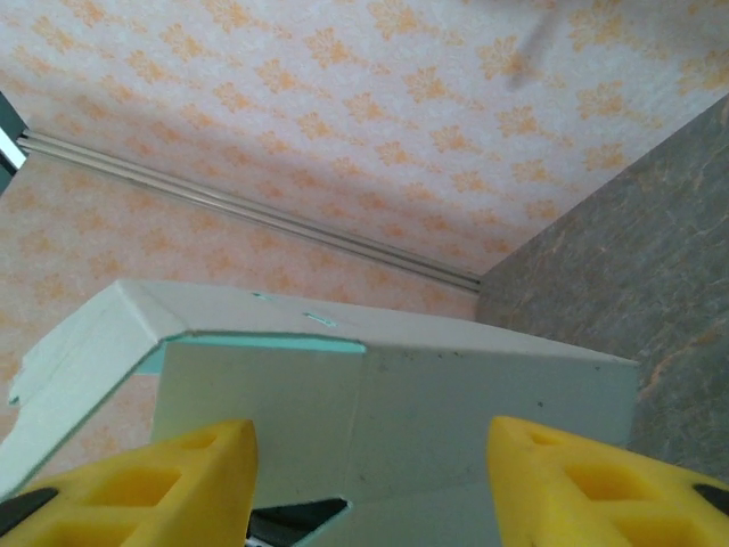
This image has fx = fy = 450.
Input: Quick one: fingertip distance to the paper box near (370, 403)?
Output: Approximately 2.0 centimeters
